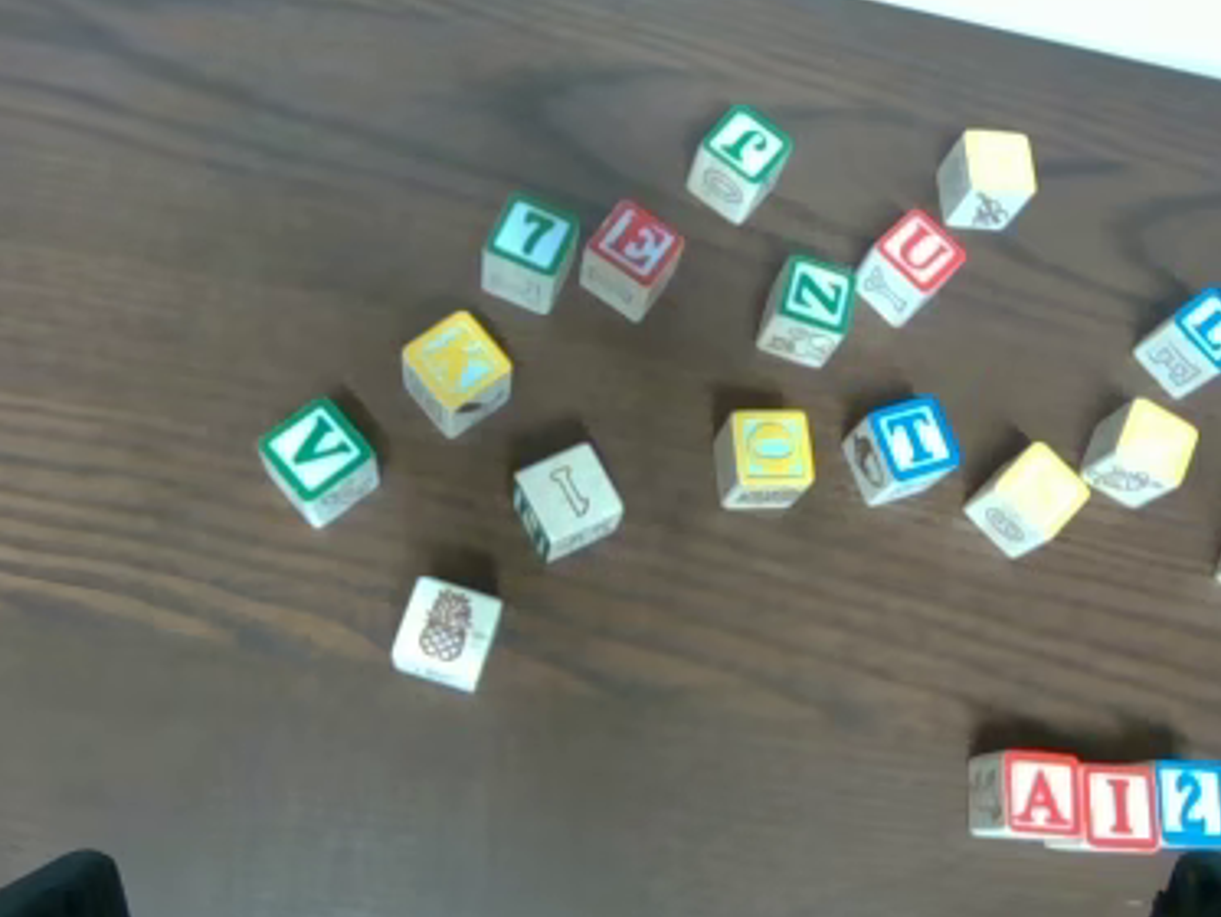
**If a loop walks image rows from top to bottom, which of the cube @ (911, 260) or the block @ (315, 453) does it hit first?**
the cube

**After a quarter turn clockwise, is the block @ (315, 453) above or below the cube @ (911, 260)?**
above

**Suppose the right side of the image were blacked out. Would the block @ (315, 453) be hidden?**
no

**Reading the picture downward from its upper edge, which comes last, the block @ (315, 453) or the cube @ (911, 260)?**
the block

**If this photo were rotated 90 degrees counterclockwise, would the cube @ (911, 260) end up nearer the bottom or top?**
top

